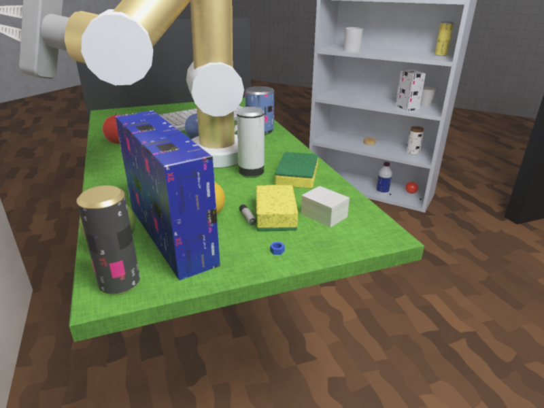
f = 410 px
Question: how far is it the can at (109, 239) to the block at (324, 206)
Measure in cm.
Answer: 33 cm

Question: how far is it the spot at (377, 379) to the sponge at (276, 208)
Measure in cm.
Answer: 75 cm

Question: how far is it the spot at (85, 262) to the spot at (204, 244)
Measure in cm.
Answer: 18 cm

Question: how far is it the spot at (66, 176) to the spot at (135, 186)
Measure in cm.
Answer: 192 cm

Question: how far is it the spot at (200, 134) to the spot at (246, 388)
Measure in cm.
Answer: 70 cm

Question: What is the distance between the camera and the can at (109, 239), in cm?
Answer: 48 cm

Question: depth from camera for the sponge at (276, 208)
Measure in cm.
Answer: 66 cm

